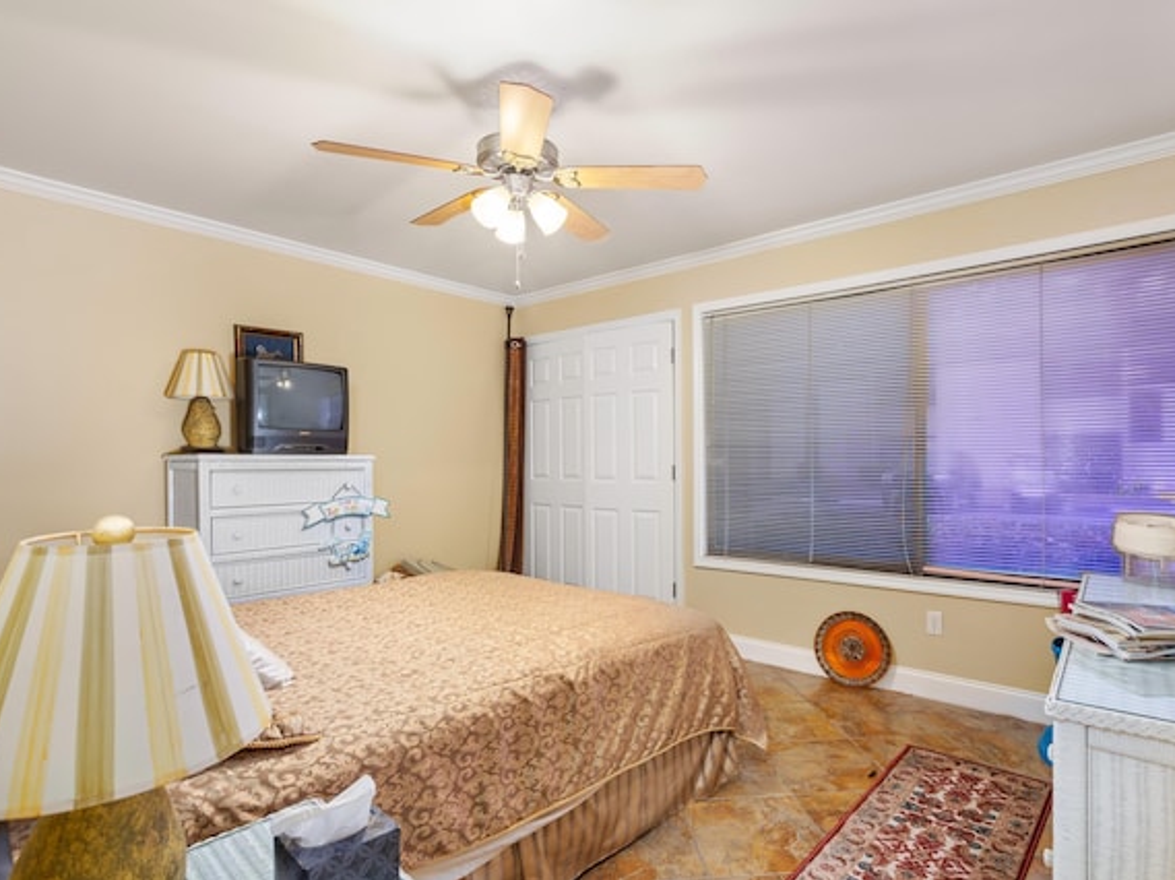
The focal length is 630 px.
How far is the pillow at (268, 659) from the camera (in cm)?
156.2
